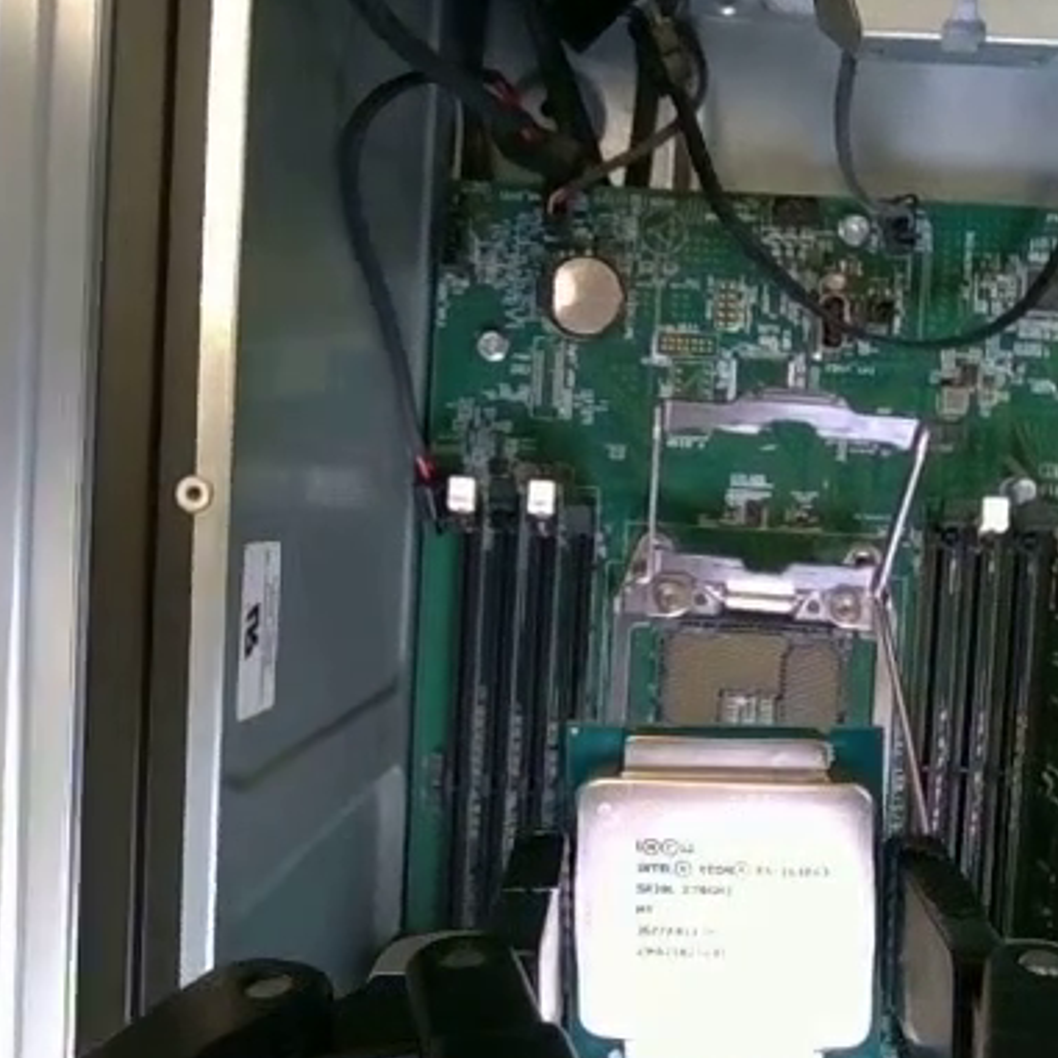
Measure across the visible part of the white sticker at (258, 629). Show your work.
Actual span ≈ 3.0 cm
Edge pixels: (258, 542), (258, 712)
Apparent span = 712 − 542 = 170 px
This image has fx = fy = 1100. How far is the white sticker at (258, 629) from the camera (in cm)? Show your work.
Distance from the camera = focal length × actual span / apparent span = 1100 × 3.0 / 170 = 19.4 cm
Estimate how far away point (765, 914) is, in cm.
14.1
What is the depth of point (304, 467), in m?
0.21
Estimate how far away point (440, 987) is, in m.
0.10
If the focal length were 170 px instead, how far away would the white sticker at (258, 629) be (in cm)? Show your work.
Distance from the camera = focal length × actual span / apparent span = 170 × 3.0 / 170 = 3.0 cm
